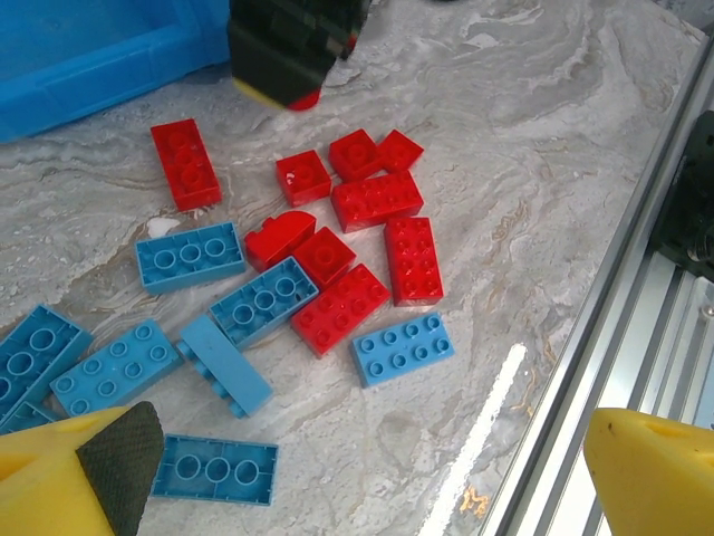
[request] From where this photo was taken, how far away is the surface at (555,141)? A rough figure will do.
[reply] The camera is 41 cm from the surface at (555,141).
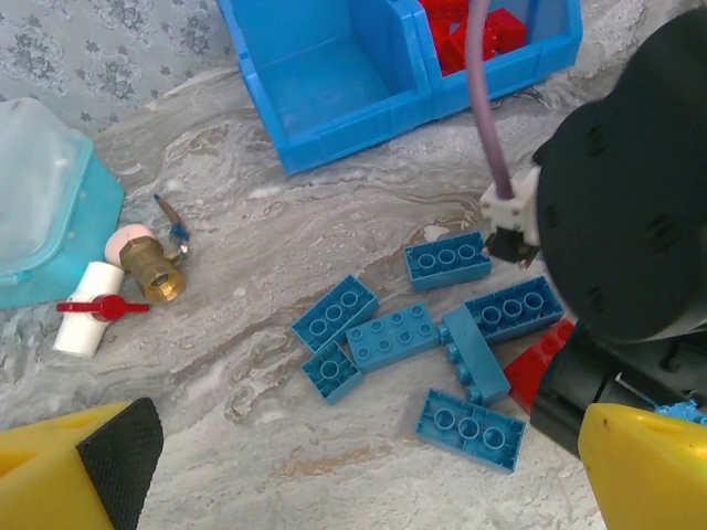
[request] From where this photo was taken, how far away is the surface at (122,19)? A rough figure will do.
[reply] The camera is 50 cm from the surface at (122,19).
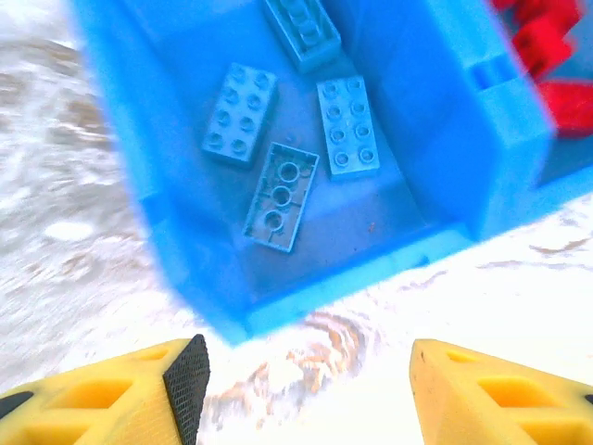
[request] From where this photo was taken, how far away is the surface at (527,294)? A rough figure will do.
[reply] The camera is 24 cm from the surface at (527,294).
